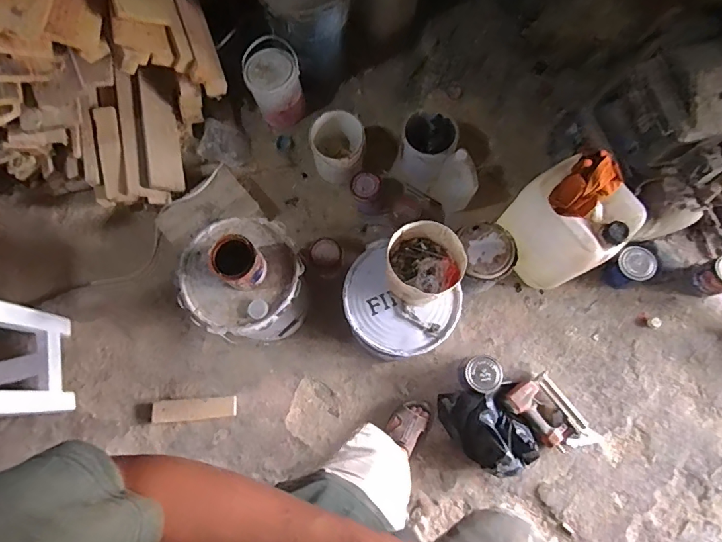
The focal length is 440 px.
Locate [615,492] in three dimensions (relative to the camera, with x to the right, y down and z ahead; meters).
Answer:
(0.787, 0.683, 1.354)

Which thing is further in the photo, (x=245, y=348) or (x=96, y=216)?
(x=96, y=216)

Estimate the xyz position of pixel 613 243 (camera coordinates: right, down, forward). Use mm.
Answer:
(655, -72, 1137)

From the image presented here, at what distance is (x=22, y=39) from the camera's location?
3.674ft

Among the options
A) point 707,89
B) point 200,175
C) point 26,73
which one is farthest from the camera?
point 200,175

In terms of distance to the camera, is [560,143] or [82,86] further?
[560,143]

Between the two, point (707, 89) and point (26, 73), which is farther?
point (26, 73)

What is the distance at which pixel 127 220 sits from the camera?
1.601m

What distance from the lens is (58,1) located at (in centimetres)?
115.8

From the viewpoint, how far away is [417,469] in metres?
1.375

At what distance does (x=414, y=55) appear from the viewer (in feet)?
5.955

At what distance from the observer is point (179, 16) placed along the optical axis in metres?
1.399

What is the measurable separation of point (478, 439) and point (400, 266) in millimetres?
617

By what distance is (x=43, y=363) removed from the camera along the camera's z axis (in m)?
1.393

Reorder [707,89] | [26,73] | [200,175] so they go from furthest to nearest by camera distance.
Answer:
[200,175] → [26,73] → [707,89]

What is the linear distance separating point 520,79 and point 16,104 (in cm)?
176.7

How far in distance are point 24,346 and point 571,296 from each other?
1.922 meters

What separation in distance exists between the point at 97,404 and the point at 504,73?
6.447ft

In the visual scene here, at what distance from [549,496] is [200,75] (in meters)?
1.729

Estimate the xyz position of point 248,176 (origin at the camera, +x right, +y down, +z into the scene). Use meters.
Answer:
(-0.417, -0.350, 1.628)

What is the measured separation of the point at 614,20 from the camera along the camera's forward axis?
1689 millimetres

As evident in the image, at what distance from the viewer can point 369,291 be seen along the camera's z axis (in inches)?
44.22

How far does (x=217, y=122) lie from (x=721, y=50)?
153.7 cm
